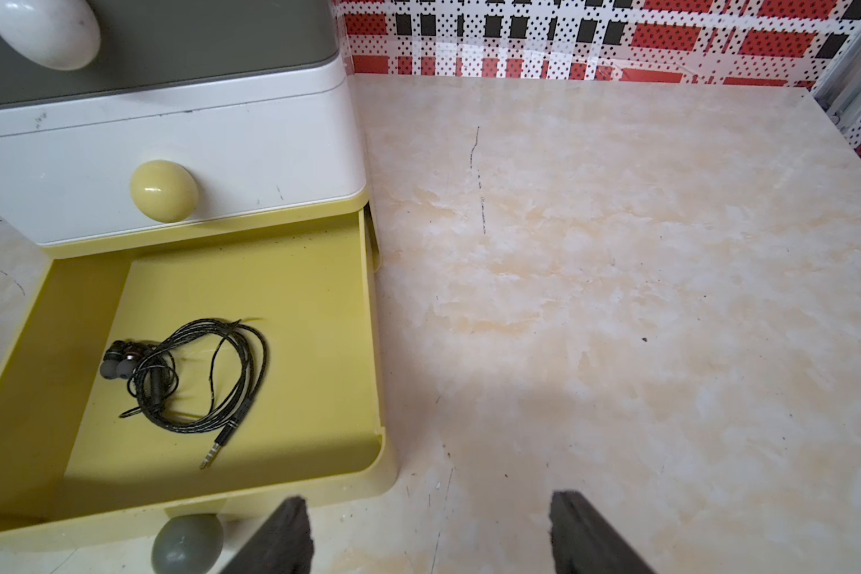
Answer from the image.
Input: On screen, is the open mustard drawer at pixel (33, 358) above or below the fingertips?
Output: Above
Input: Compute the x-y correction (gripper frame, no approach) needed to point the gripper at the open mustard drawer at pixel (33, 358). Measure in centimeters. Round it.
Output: Left: 22 centimetres; down: 3 centimetres
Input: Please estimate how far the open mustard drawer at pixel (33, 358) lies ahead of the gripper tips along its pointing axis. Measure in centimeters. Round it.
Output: Approx. 11 centimetres
